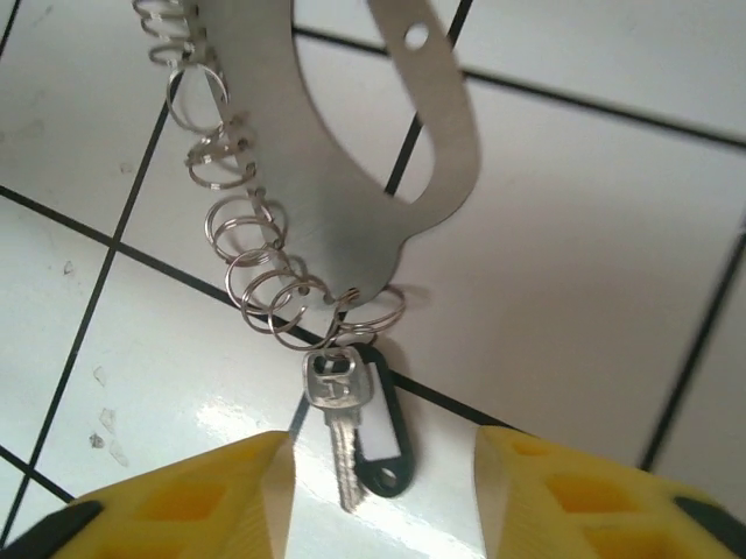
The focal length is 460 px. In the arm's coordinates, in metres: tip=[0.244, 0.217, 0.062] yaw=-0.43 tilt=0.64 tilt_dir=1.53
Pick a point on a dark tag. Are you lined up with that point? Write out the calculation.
Dark tag: pixel (382, 434)
Spot straight below the gripper: (429, 413)
Gap right in the picture ≈ -0.015 m
Gap up in the picture ≈ -0.007 m
Picture right, in the arm's axes = (cos(yaw), sin(yaw)) = (cos(-0.43), sin(-0.43)) = (0.909, -0.417)
Picture up, in the arm's axes = (-sin(yaw), cos(yaw)) = (0.417, 0.909)
Move = gap right × picture right + gap up × picture up = -0.015 × (0.909, -0.417) + (-0.007) × (0.417, 0.909) = (-0.017, 0.000) m
Target = tip + move = (0.244, 0.217) + (-0.017, 0.000) = (0.227, 0.217) m
Length of the move = √((-0.017)² + 0.000²) = 0.017 m
Lined up (within 0.02 m)? 0.017 < 0.02, so yes
